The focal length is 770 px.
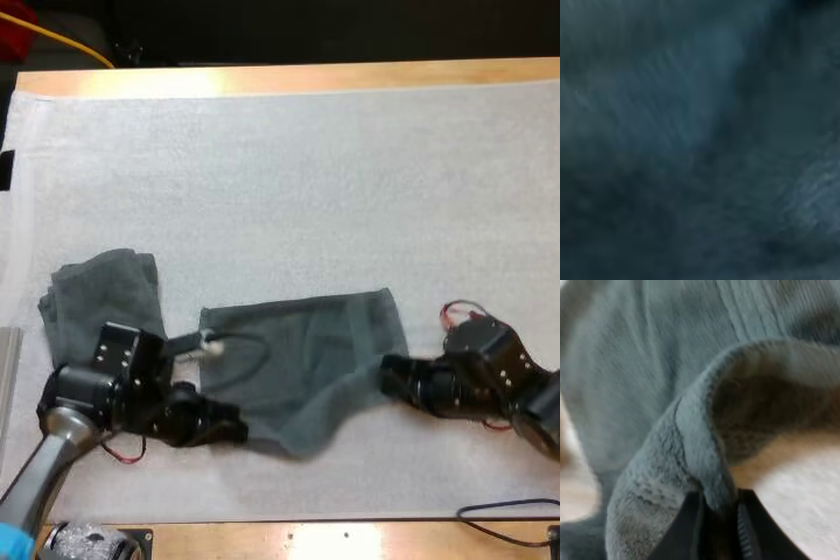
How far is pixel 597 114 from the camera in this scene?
11.2cm

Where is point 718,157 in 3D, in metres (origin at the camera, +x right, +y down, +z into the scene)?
(0.003, 0.003, 0.120)

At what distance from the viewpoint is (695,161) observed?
0.392ft

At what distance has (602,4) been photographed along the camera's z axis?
108mm

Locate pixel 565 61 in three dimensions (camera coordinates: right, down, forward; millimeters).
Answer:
(-18, -11, 108)

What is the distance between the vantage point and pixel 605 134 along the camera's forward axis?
0.371ft

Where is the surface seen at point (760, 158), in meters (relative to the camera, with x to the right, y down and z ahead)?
(0.009, 0.003, 0.118)

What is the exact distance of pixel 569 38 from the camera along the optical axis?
0.107 meters

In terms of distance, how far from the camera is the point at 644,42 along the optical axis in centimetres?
11.4

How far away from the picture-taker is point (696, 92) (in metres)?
0.120

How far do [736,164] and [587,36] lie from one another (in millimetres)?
29

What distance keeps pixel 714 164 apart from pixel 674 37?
0.79 inches

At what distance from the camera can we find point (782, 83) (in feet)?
0.408

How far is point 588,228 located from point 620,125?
0.050ft

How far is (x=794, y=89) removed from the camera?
0.405 ft
